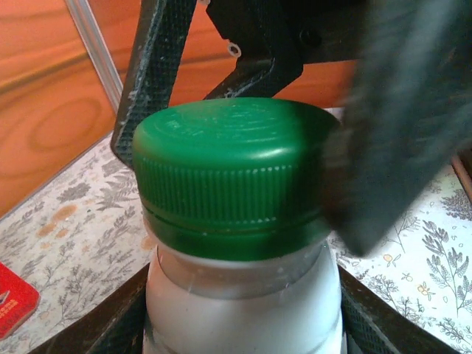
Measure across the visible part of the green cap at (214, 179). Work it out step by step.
Physical size ≈ 2.9 cm
Edge pixels: (137, 179), (319, 179)
Size in pixels = 319 - 137 = 182 px
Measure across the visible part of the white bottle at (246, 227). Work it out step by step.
Physical size ≈ 3.1 cm
Edge pixels: (148, 230), (325, 225)
Size in pixels = √((325 - 148)² + (230 - 225)²) = 177 px
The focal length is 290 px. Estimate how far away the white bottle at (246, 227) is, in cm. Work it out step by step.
Distance = focal length × physical size / size in pixels = 290 × 3.1 / 177 = 5.1 cm
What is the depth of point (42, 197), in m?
0.55
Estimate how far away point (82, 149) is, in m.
0.72
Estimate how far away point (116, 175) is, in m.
0.55
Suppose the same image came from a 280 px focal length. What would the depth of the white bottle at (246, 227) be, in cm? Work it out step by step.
Distance = focal length × physical size / size in pixels = 280 × 3.1 / 177 = 4.9 cm
